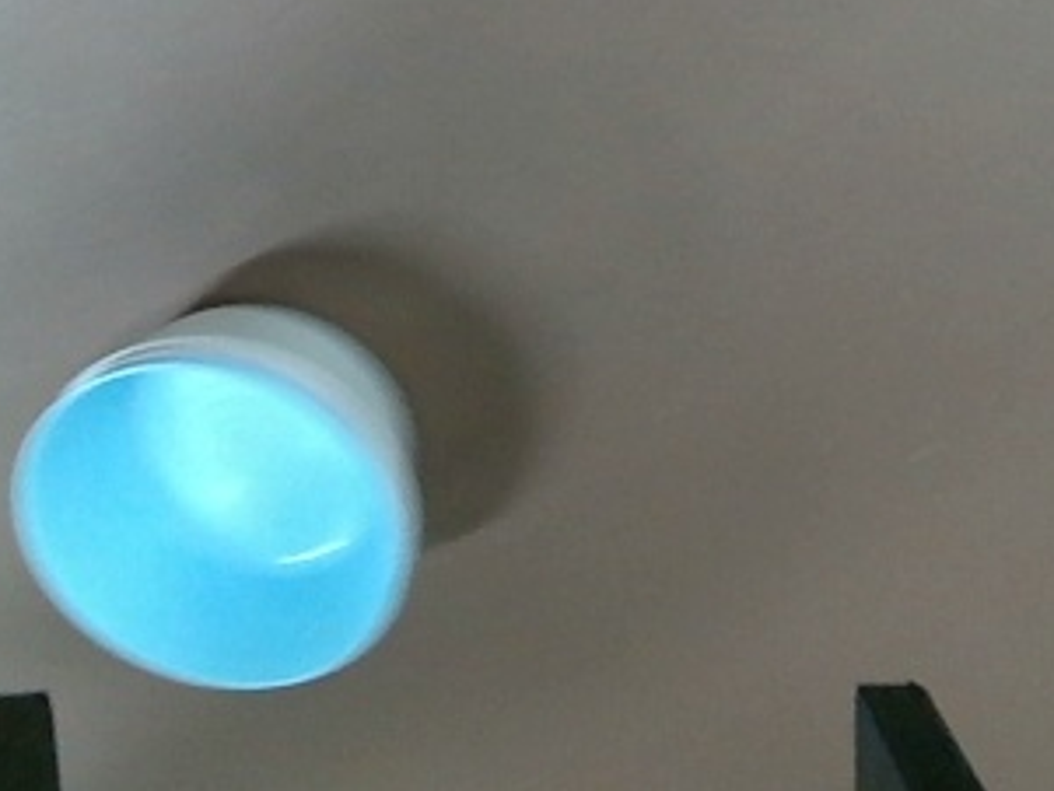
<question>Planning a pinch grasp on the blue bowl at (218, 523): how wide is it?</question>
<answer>11.2 centimeters</answer>
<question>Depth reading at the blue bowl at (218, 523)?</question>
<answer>42.1 centimeters</answer>
